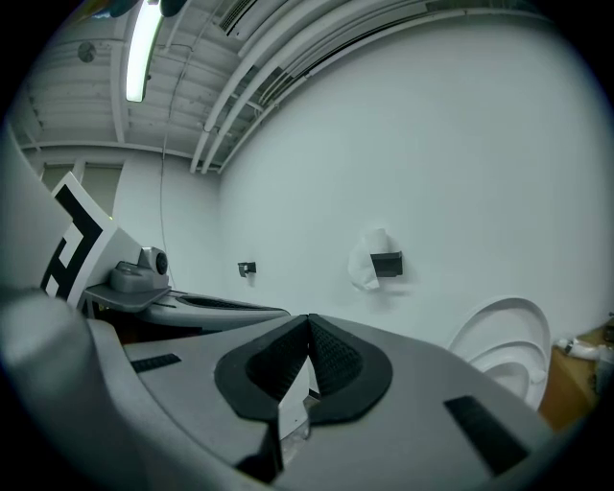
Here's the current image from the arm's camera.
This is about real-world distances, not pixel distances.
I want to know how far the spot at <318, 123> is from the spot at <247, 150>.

104.8 cm

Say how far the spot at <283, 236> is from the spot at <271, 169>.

58.1 cm

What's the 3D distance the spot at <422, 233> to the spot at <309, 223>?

56.3 cm

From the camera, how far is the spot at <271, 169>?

108.5 cm

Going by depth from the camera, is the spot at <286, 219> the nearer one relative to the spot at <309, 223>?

no

